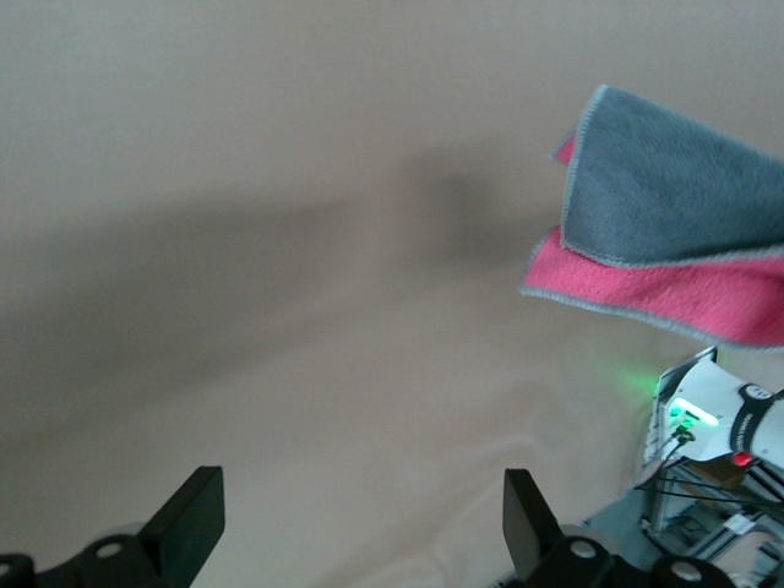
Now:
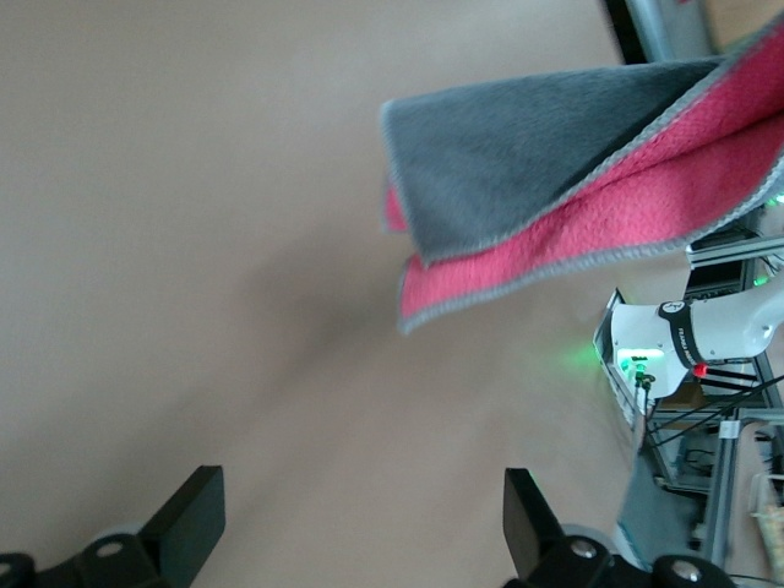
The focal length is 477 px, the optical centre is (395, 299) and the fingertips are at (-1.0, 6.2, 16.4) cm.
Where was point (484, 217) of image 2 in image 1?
[621, 240]
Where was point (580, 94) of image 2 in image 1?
[753, 188]
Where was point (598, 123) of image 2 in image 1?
[752, 217]
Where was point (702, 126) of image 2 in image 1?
out of view
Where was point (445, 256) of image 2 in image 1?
[578, 251]
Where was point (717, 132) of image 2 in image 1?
out of view
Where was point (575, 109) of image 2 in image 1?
[741, 197]
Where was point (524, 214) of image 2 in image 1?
[651, 256]
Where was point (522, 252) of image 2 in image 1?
[630, 286]
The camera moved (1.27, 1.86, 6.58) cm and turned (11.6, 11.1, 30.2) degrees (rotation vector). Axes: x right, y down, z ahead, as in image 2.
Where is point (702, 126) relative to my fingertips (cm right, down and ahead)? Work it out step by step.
In image 1: out of view, so can't triangulate
Depth by eye ≈ 17.1 cm
Right of the camera = (x − centre x) × depth / focal length = (702 − 395) × 17.1 / 477 = 11.0 cm
Down from the camera = (y − centre y) × depth / focal length = (126 − 299) × 17.1 / 477 = -6.2 cm
Offset = (right, down, depth) − fingertips = (11.0, -6.2, 17.1) − (-1.0, 6.2, 16.4) = (12.0, -12.4, 0.7) cm
Would closing now pinch that exact spot? no
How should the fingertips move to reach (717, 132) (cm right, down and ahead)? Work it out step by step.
In image 1: out of view, so can't triangulate
Depth by eye ≈ 17.2 cm
Right of the camera ≈ 11.8 cm
Down from the camera ≈ -6.1 cm
Offset = (right, down, depth) − fingertips = (11.8, -6.1, 17.2) − (-1.0, 6.2, 16.4) = (12.8, -12.3, 0.8) cm
Would closing now pinch that exact spot? no
